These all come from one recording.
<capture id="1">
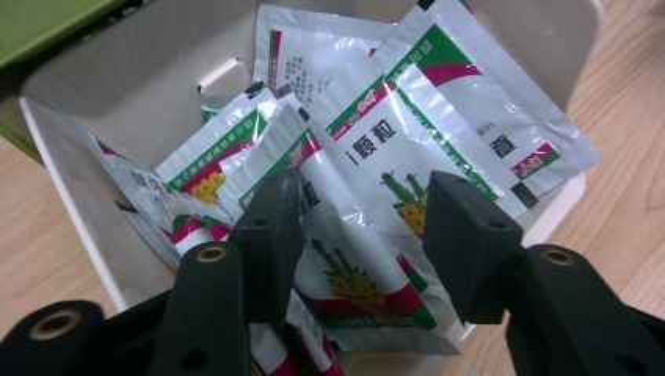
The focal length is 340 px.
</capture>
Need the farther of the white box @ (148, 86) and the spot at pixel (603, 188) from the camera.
That's the spot at pixel (603, 188).
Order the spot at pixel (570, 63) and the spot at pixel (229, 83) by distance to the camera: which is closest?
The spot at pixel (570, 63) is nearer the lens.
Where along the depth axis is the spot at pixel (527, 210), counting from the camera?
Maybe 4.8 in.
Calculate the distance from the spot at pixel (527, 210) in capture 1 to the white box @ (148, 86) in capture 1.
It comes to 6.4 in.
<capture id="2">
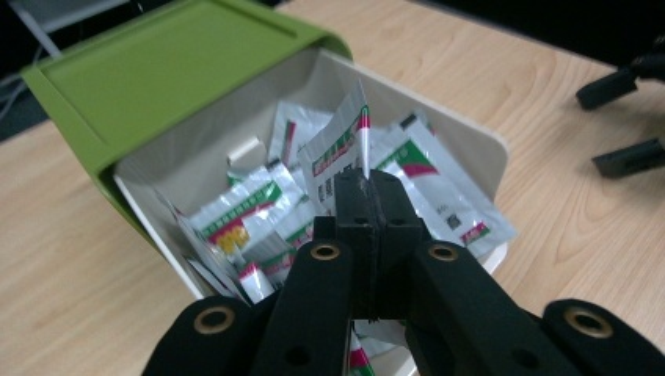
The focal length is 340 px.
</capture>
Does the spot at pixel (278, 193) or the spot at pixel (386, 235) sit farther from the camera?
I think the spot at pixel (278, 193).
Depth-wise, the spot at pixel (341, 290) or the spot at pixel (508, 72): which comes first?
the spot at pixel (341, 290)
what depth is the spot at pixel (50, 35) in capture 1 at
I'd say 4.1 in.
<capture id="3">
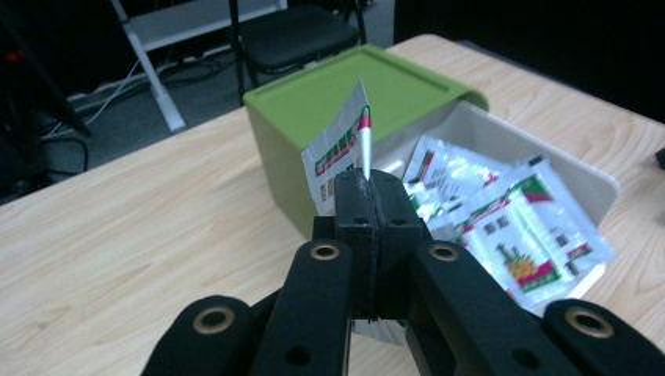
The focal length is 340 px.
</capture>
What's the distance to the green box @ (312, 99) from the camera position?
About 10.7 in from the camera.
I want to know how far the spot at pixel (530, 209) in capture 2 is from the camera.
It's about 9.9 in away.
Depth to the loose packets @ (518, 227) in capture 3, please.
Estimated at 8.8 in.
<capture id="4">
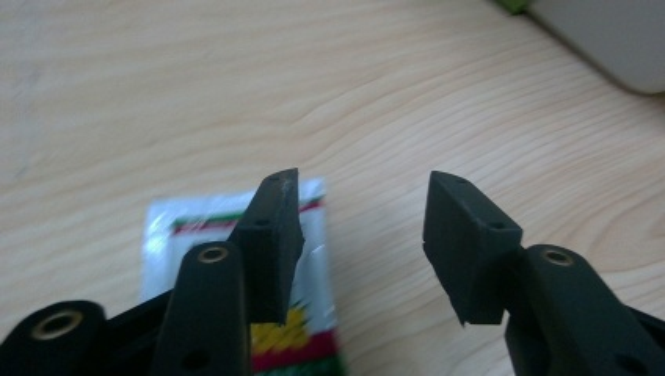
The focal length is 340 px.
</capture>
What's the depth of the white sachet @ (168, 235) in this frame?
It's roughly 5.3 in from the lens.
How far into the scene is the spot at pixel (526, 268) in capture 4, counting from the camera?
That's 2.6 in.
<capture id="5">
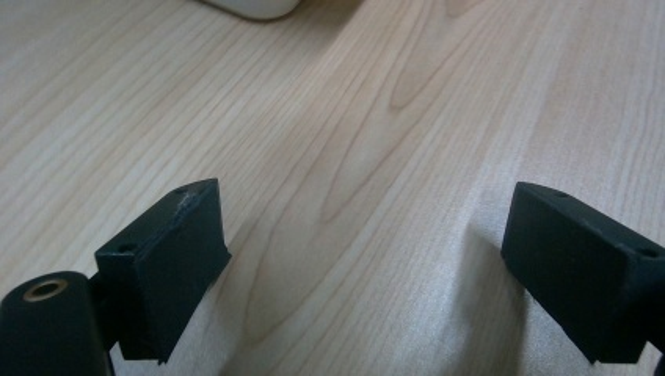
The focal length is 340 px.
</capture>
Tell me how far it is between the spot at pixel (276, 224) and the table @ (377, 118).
They're about 2.0 in apart.
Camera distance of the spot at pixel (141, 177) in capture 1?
Estimated at 4.5 in.
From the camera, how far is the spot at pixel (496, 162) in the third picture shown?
Somewhere near 10.0 in.
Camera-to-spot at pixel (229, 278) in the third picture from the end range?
Somewhere near 12.1 in.
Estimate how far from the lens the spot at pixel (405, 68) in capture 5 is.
Close to 5.2 in.
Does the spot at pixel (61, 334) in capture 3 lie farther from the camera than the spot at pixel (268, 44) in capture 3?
no
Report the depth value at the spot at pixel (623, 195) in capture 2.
Depth: 9.9 in.
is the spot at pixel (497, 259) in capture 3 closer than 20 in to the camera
yes
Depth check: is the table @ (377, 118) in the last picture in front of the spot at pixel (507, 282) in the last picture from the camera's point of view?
no
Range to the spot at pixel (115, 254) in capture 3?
Estimated at 13.2 in.
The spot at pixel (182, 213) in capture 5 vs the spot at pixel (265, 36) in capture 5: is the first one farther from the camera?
no
